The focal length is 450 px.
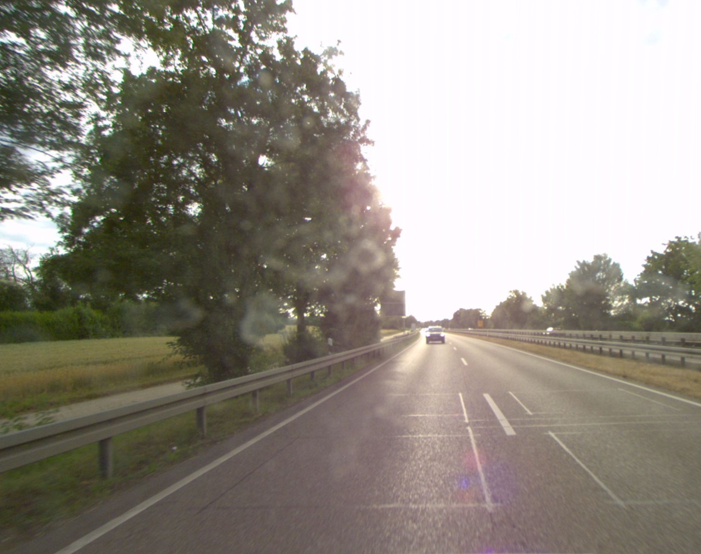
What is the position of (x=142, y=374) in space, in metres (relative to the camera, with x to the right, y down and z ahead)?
(-9.15, 4.60, 22.37)

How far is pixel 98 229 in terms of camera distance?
15103mm

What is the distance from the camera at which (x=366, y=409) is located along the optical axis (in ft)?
29.7

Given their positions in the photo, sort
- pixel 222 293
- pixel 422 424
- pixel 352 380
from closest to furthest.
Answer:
pixel 422 424 < pixel 222 293 < pixel 352 380

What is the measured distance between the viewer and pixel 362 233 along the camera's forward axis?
25.1m

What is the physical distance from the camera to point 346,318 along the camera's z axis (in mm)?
26250

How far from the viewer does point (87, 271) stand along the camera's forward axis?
35.7 ft

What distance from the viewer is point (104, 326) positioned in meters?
52.8

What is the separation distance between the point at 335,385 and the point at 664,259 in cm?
3904

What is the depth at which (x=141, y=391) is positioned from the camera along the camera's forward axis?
2033cm

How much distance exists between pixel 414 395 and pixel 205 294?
6.29m

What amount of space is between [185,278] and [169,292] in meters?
0.45

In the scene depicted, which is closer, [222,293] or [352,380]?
[222,293]

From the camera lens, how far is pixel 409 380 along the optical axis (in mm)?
13631

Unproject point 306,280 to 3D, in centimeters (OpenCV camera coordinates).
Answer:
(-185, 27, 2252)

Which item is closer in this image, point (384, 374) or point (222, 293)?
point (222, 293)

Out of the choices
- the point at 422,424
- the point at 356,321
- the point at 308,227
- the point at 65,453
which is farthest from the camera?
the point at 356,321

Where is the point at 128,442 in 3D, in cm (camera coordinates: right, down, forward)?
(-251, 196, 563)

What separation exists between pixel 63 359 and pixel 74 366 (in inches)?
158

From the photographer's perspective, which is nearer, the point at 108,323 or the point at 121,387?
the point at 121,387

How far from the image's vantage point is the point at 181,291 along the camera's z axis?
11.0 m

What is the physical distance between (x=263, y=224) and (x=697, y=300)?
122ft

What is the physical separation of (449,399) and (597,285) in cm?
5189
